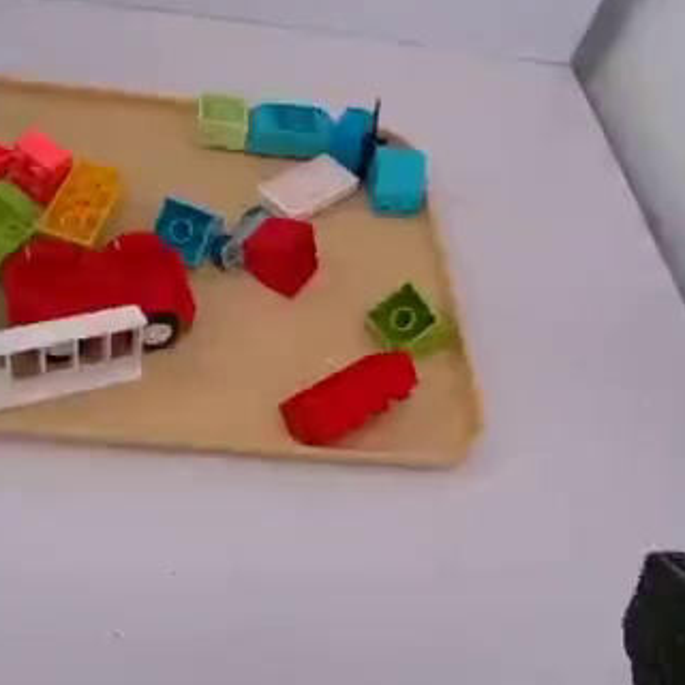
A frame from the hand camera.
From the fingertips, how far forward (along the gripper axis) is the red car seen at (52,277) (cm)? Format: JSON
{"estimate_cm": 32}
What's the approach-axis offset to the wooden tray seen at (210,392) from the fingertips (cm)? Format: JSON
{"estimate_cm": 30}
How far is the red car seen at (52,277) laterally from where the fingertips are (cm)? Format: JSON Use signs: + is right.
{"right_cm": -9}
Is the wooden tray seen at (210,392) right of the gripper or left of it? Format: JSON
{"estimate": "left"}
